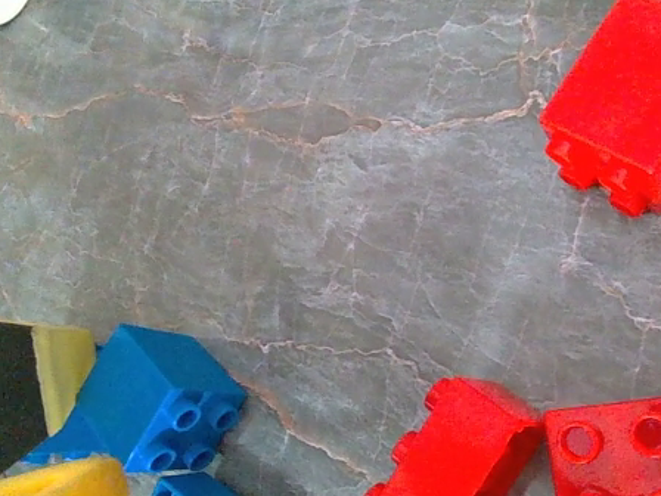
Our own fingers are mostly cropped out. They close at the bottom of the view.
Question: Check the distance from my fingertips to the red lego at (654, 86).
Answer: around 10.1 cm

